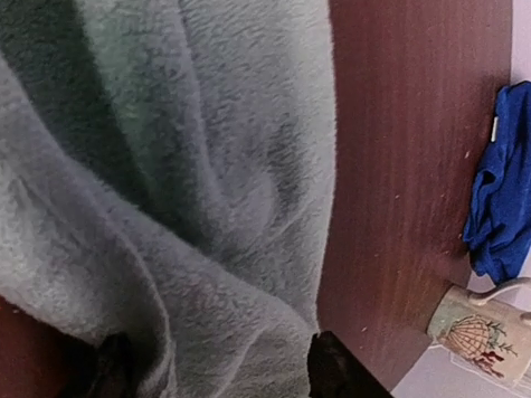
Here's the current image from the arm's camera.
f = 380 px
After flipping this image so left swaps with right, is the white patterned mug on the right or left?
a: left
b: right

a

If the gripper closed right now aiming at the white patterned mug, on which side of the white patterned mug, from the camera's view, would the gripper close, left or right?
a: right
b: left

b

